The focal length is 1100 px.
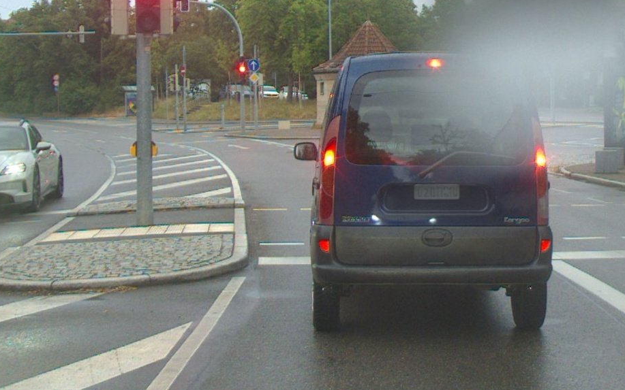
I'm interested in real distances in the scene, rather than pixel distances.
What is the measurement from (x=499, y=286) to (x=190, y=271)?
348 cm

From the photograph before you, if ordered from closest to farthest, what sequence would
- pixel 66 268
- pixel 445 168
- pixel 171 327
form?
pixel 445 168, pixel 171 327, pixel 66 268

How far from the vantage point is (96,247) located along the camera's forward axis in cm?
1162

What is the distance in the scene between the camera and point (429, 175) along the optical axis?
7063mm

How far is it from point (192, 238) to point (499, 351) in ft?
18.5

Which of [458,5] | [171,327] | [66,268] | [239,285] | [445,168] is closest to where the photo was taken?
[445,168]

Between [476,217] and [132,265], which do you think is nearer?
[476,217]

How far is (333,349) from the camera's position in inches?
270

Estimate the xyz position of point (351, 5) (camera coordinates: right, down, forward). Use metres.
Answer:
(2.77, -12.97, 78.72)

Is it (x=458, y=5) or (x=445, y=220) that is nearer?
(x=445, y=220)

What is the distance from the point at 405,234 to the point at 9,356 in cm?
260

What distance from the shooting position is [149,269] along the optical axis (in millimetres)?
9975

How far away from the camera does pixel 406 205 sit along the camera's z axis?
6.96m

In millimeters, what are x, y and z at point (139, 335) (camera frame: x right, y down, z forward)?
(-1155, 901, 7692)

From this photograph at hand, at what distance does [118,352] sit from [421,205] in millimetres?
2099

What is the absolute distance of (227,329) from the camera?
7627mm

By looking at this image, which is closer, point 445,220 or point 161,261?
point 445,220

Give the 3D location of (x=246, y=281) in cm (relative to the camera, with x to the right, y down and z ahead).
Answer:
(-56, 70, 966)

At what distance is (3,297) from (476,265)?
4399 millimetres

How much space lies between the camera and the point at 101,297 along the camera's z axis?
9.43 metres

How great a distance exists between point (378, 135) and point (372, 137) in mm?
255

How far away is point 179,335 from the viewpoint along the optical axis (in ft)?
25.0

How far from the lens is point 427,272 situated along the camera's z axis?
696cm
